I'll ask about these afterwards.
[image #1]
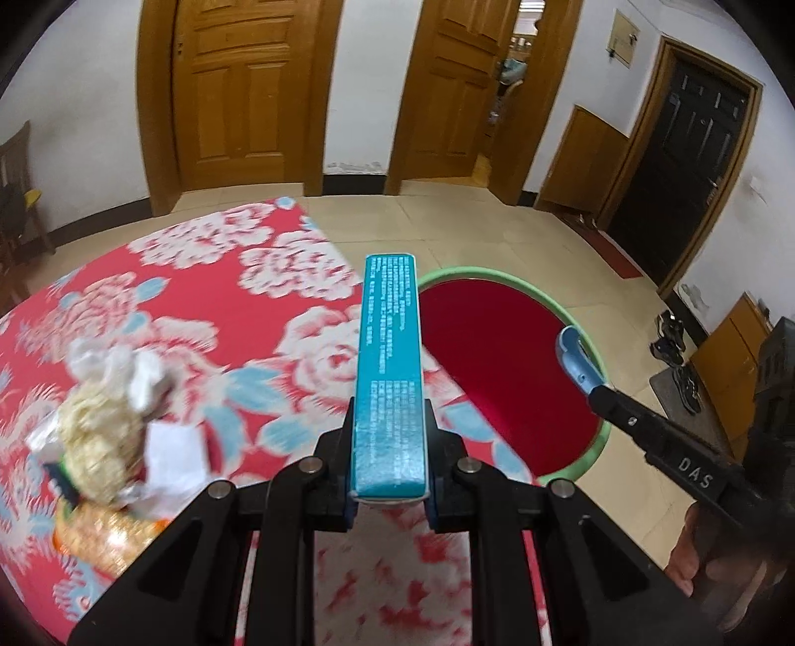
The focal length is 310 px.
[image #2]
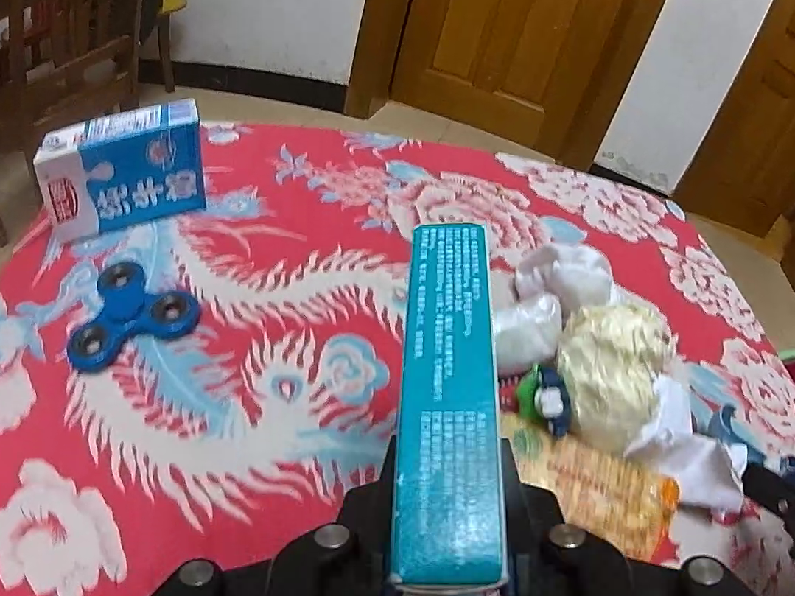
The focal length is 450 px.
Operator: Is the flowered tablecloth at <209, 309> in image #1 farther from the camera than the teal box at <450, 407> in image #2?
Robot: yes
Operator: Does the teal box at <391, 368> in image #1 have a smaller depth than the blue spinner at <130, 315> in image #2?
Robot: yes
